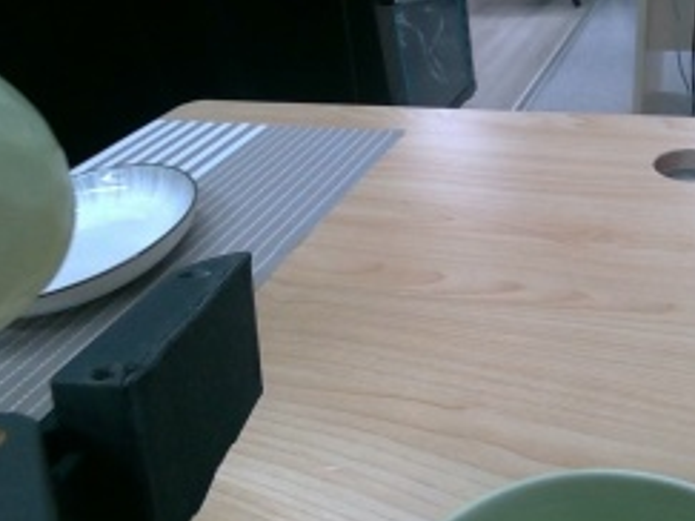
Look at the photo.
The range from the camera to the plate at pixel (118,230) is 50.0 centimeters.
The range from the camera to pixel (384,198) is 46.8 centimeters.
The camera is separated from pixel (378,313) by 36.2 centimeters.
For pixel (659,101) versus pixel (132,135), the deeper object is pixel (659,101).
The estimated distance from the plate at pixel (118,230) to pixel (378,313) is 24.0 centimeters.
Measured in 3D, the distance from pixel (284,462) to pixel (132,135) is 48.9 centimeters.
Between pixel (244,58) and pixel (384,198), the distance is 126.1 centimeters.
The Euclidean distance from pixel (75,322) to pixel (659,101) measures 158.2 centimeters.
